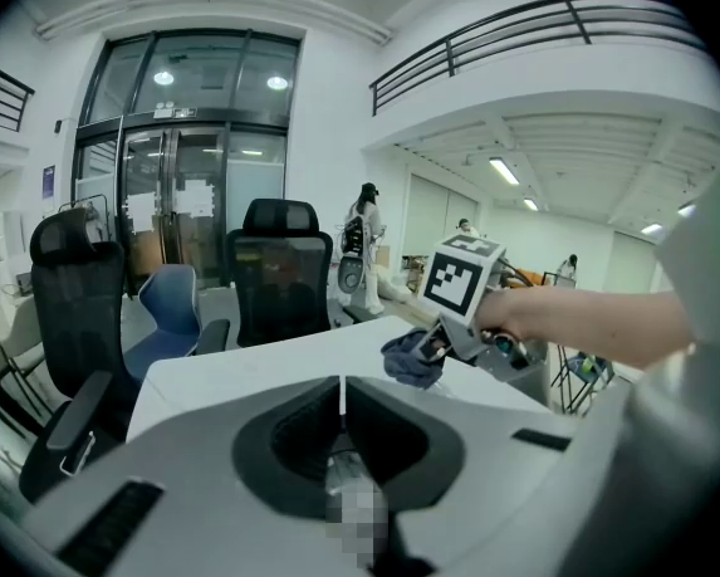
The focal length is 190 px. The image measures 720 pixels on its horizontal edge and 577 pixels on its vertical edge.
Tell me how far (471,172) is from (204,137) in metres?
5.120

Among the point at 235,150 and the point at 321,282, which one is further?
the point at 235,150

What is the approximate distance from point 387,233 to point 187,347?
341.4 cm

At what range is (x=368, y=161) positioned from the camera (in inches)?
112.51

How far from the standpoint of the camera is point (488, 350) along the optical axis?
0.595ft

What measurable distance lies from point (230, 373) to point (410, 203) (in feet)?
13.523

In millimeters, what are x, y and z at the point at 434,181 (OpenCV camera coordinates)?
(1689, -2367, 3791)

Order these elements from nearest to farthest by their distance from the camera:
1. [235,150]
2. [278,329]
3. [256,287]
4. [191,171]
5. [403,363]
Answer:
[403,363]
[256,287]
[278,329]
[191,171]
[235,150]

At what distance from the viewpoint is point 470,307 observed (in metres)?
0.169

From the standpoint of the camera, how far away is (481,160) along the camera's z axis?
2680 mm

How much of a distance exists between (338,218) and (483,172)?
341.2 centimetres

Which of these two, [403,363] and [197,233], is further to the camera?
[197,233]

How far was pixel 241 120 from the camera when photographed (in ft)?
5.968

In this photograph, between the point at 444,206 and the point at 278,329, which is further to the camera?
the point at 444,206

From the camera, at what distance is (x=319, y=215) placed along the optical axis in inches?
108.35

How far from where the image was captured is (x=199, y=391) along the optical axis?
25.1 centimetres

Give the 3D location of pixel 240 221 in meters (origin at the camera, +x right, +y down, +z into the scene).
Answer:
(-1.767, -0.999, 2.415)

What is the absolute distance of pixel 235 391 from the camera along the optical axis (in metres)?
0.279

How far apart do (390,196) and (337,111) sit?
1.720 m

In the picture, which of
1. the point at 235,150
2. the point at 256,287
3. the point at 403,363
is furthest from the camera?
the point at 235,150

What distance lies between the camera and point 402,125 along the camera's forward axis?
6.356ft

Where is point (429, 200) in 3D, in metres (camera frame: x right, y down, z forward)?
(1.586, -1.974, 3.964)

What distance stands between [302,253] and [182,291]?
0.670m
